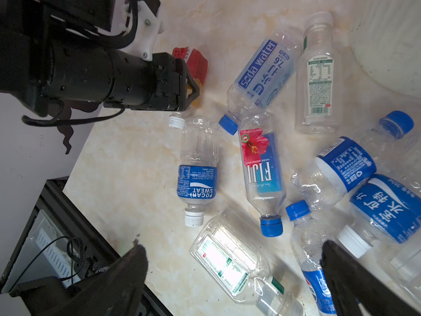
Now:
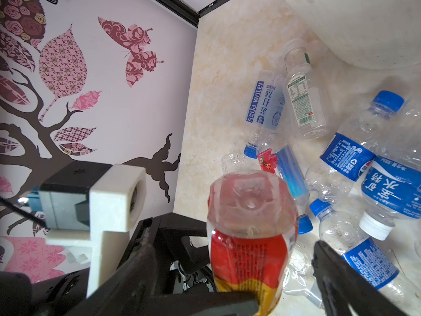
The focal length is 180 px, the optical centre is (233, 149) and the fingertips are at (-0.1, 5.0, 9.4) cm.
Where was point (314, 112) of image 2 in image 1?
[332, 105]
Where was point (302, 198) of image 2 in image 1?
[280, 196]
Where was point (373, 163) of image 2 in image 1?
[374, 181]
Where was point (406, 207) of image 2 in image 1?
[401, 233]
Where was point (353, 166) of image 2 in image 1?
[356, 178]
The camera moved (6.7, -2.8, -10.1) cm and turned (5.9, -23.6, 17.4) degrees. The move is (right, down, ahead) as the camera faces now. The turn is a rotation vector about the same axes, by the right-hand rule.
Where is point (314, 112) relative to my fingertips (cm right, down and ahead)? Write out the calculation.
In image 1: (332, 105)
Lens distortion: small
Corrected for the turn = (332, 105) rotated by (-5.9, 23.6, -17.4) degrees = (432, 60)
Shift in x = 432 - 314 = 118 px
Pixels from centre = 432 - 233 = 199 px
Depth = (focal length * move right - pixels from centre * move ahead) / shift = (180 * 6.7 - 199 * (-10.1)) / 118 = (1206 - (-2009.9)) / 118 = 3215.9 / 118 = 27.3 cm
Right of the camera ≈ 12.3 cm
Down from the camera ≈ -5.2 cm
Offset = (right, down, depth) - fingertips = (12.3, -5.2, 27.3) - (-0.1, 5.0, 9.4) = (12.4, -10.2, 17.9) cm
Is that point where the fingertips would close? no
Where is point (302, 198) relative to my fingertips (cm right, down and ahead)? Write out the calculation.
In image 1: (280, 196)
Lens distortion: small
Corrected for the turn = (280, 196) rotated by (-5.9, 23.6, -17.4) degrees = (398, 197)
Shift in x = 398 - 302 = 96 px
Pixels from centre = 398 - 233 = 165 px
Depth = (focal length * move right - pixels from centre * move ahead) / shift = (180 * 6.7 - 165 * (-10.1)) / 96 = (1206 - (-1666.5)) / 96 = 2872.5 / 96 = 29.9 cm
Right of the camera ≈ 11.5 cm
Down from the camera ≈ 7.7 cm
Offset = (right, down, depth) - fingertips = (11.5, 7.7, 29.9) - (-0.1, 5.0, 9.4) = (11.6, 2.7, 20.5) cm
Is that point where the fingertips would close? no
